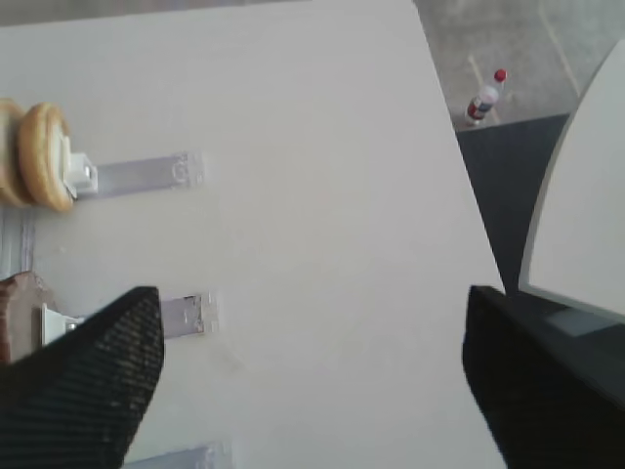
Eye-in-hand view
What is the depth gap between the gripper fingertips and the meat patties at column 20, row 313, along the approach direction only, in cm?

Roughly 20.2cm ahead of the tips.

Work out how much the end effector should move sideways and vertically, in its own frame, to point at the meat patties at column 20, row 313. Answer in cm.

Go 21.7cm to the left and 12.8cm down.

